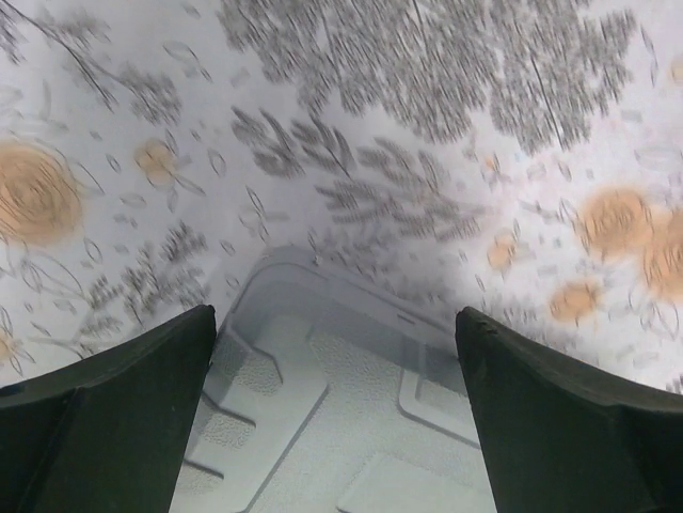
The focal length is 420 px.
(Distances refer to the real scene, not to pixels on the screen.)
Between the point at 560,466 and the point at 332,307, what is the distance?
7.9 centimetres

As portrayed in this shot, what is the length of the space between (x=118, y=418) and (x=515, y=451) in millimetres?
90

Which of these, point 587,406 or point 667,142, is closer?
point 587,406

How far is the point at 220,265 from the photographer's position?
17.1cm

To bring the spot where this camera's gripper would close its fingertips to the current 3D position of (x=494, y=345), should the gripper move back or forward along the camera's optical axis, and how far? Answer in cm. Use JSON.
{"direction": "back", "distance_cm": 3.6}

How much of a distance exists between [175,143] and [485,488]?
0.17m

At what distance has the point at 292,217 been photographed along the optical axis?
0.17 m

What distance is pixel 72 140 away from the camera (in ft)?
0.49

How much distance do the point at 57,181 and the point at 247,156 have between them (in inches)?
2.85

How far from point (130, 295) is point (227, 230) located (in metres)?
0.05

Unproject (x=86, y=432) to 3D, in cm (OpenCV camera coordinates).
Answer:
(-4.7, 3.1, 7.4)

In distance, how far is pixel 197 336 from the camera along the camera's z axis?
131 mm

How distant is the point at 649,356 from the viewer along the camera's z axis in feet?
0.66

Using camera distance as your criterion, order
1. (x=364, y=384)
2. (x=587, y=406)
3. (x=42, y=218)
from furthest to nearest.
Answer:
(x=42, y=218), (x=364, y=384), (x=587, y=406)

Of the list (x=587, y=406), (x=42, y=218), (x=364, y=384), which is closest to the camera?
(x=587, y=406)

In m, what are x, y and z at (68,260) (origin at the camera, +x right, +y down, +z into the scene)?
(-0.111, -0.001, 0.166)

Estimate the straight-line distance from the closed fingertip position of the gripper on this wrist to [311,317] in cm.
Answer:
1.6

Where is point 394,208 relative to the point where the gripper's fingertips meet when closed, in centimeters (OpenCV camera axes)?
(2.4, -4.0, 1.9)

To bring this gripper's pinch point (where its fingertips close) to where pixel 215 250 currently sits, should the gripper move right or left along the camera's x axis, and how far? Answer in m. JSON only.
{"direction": "left", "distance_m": 0.049}

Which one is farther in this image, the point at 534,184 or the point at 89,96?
the point at 534,184

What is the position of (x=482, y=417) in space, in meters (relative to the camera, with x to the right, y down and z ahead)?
(0.041, 0.046, 0.122)

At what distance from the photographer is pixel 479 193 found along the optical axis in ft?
0.55

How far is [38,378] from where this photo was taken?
85 millimetres

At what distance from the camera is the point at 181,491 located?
14.6cm

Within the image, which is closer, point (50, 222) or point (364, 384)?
point (364, 384)

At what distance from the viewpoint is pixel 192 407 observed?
0.13 metres

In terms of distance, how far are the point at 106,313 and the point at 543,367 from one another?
167 millimetres
